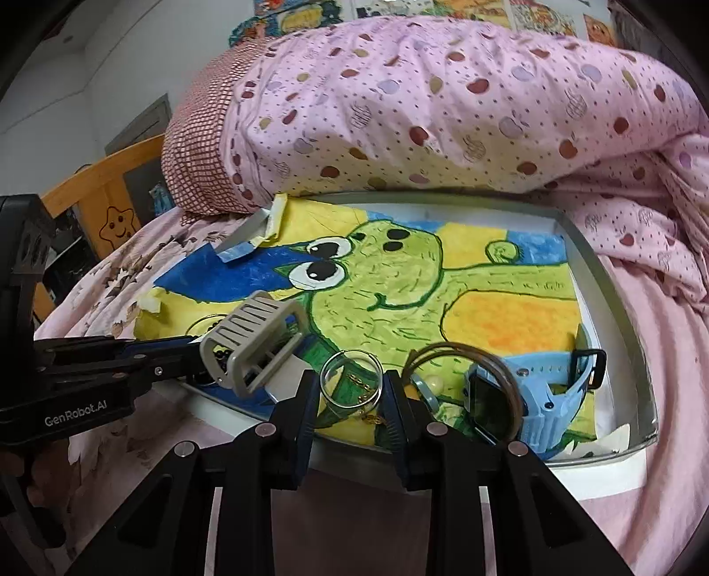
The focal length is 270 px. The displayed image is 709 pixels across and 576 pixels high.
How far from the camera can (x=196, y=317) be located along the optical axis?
8.40 inches

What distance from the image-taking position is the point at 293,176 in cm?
26.7

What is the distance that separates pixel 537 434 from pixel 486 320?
0.346ft

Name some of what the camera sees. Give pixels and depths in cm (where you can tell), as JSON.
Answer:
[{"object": "clear bangle", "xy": [352, 380]}, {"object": "blue watch", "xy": [527, 394], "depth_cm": 8.1}, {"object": "wooden bed rail", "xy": [102, 190]}, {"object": "brown bangle", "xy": [487, 367]}, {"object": "gold chain", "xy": [370, 417]}]

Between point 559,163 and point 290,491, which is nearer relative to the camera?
point 290,491

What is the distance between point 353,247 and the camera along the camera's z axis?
26.5cm

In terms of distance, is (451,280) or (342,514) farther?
(451,280)

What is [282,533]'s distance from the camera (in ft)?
0.31

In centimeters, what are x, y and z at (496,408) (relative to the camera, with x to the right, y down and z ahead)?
(6.1, 4.2, 9.7)

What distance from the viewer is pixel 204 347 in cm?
12.8

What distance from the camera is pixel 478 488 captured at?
5.1 centimetres

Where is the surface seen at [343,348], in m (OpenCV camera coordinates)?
(-0.004, 0.026, 0.176)

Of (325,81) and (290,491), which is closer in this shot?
(290,491)

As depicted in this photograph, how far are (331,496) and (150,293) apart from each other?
205 mm

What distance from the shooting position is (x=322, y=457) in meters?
0.12

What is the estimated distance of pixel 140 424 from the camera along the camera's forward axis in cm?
14.4

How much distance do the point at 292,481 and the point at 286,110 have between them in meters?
0.32

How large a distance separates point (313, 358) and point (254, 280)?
4.72 inches
